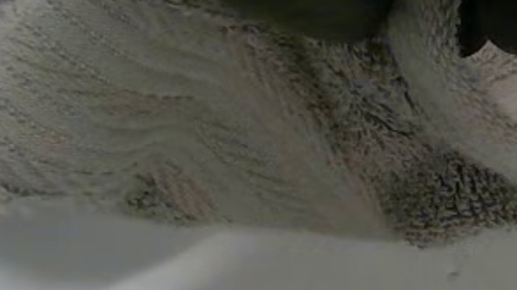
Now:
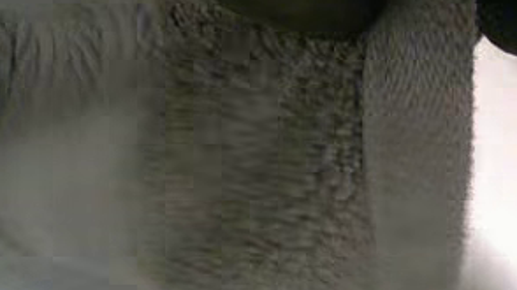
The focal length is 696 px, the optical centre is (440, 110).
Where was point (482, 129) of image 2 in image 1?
out of view
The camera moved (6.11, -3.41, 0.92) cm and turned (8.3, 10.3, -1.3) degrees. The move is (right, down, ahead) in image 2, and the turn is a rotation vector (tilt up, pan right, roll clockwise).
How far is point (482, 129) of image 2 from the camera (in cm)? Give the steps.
Match in image 1: out of view, so can't triangulate
Depth by eye ≈ 52.0 cm
